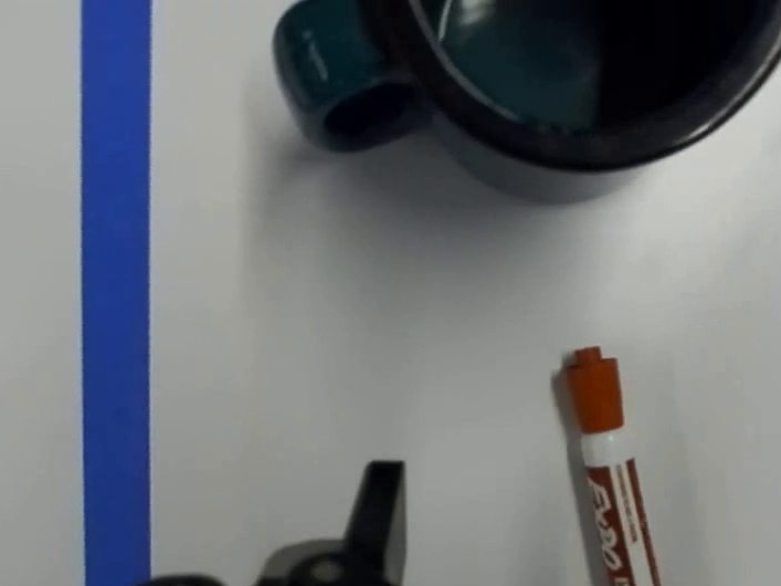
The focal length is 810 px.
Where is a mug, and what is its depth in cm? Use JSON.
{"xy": [566, 90], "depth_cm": 26.4}
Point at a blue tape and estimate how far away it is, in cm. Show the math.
Location: (119, 560)
Opposite edges: (82, 326), (148, 326)
Span in pixels = 148 - 82 = 66 px
Actual span ≈ 2.3 cm
Depth = focal length * actual span / span in pixels = 810 * 2.3 / 66 = 28.2 cm
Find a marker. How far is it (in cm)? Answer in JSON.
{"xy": [590, 372], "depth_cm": 27.7}
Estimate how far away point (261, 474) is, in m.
0.290
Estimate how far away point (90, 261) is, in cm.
28.4
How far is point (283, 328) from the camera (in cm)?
28.5
